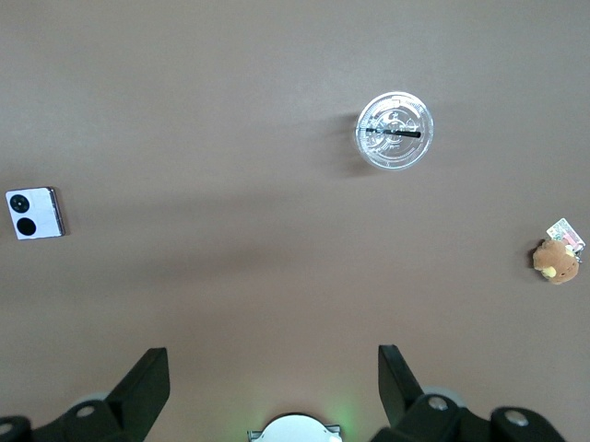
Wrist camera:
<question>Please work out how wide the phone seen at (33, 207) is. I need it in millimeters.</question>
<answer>80 millimeters</answer>
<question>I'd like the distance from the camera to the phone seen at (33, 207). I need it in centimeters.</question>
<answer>58.8 centimeters</answer>
